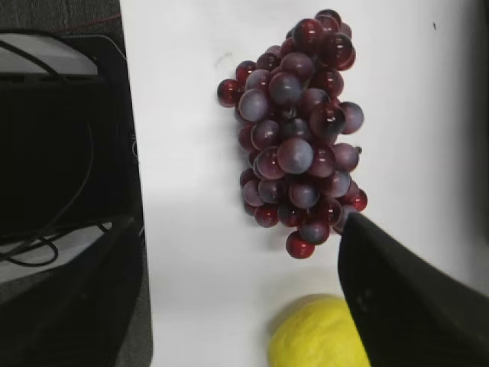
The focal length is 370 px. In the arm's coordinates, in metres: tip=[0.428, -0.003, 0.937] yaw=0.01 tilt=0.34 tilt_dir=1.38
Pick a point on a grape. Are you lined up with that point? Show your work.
Grape: pixel (299, 126)
Where the gripper would land: (223, 185)
Gap right in the picture ≈ 0.039 m
Gap up in the picture ≈ 0.042 m
Picture right, in the arm's axes = (cos(yaw), sin(yaw)) = (cos(0.01), sin(0.01)) = (1.000, 0.010)
Picture up, in the arm's axes = (-sin(yaw), cos(yaw)) = (-0.010, 1.000)
Move = gap right × picture right + gap up × picture up = 0.039 × (1.000, 0.010) + 0.042 × (-0.010, 1.000) = (0.039, 0.042) m
New position = tip + move = (0.428, -0.003) + (0.039, 0.042) = (0.467, 0.039) m
Length of the move = √(0.039² + 0.042²) = 0.057 m
Lined up (within 0.02 m)? 0.057 ≥ 0.02, so no
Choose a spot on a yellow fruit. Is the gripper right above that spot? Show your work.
Yellow fruit: pixel (317, 336)
Where the gripper would land: (223, 185)
Gap right in the picture ≈ 0.057 m
Gap up in the picture ≈ -0.091 m
Picture right, in the arm's axes = (cos(yaw), sin(yaw)) = (cos(0.01), sin(0.01)) = (1.000, 0.010)
Picture up, in the arm's axes = (-sin(yaw), cos(yaw)) = (-0.010, 1.000)
Move = gap right × picture right + gap up × picture up = 0.057 × (1.000, 0.010) + (-0.091) × (-0.010, 1.000) = (0.058, -0.090) m
New position = tip + move = (0.428, -0.003) + (0.058, -0.090) = (0.486, -0.093) m
Length of the move = √(0.058² + (-0.090)²) = 0.107 m
Lined up (within 0.02 m)? 0.107 ≥ 0.02, so no
